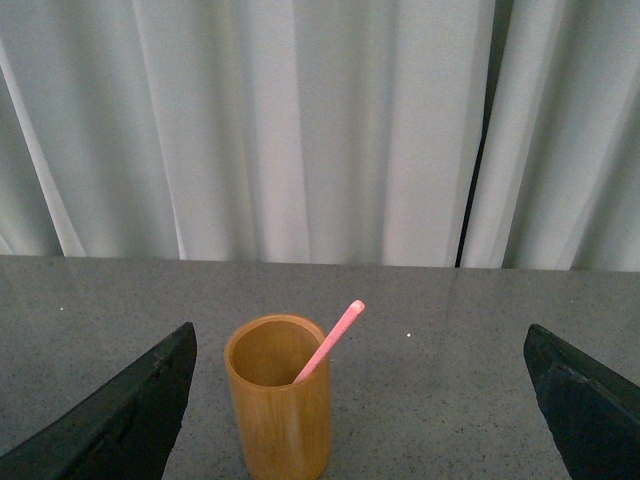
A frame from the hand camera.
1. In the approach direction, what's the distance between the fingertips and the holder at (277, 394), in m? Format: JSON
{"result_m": 0.112}
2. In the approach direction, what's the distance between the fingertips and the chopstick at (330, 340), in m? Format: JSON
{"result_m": 0.113}
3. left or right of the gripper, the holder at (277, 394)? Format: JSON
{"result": "left"}
